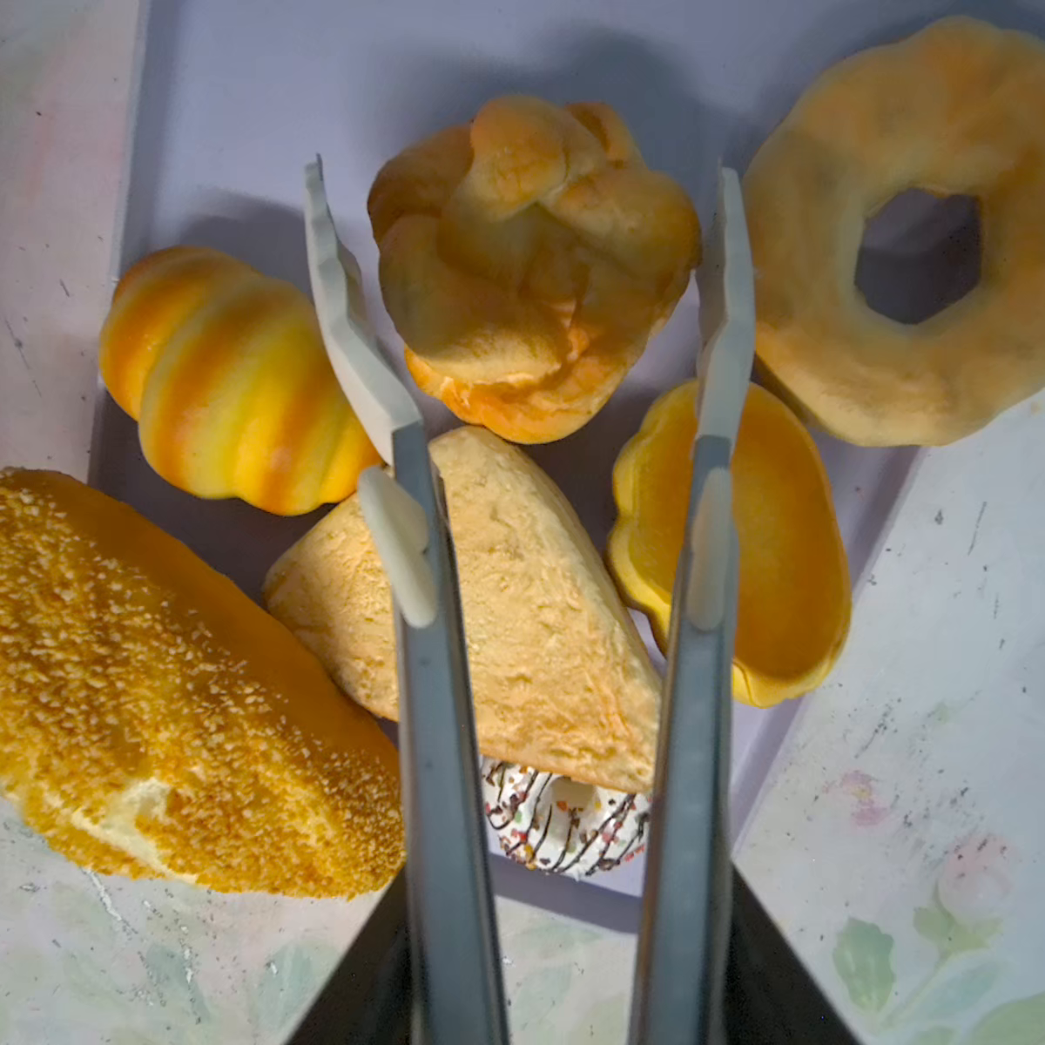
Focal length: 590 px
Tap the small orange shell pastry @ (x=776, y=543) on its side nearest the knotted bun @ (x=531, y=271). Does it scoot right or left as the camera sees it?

Right

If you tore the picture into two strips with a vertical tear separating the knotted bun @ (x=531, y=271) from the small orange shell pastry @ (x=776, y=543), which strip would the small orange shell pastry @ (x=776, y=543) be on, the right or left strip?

Right

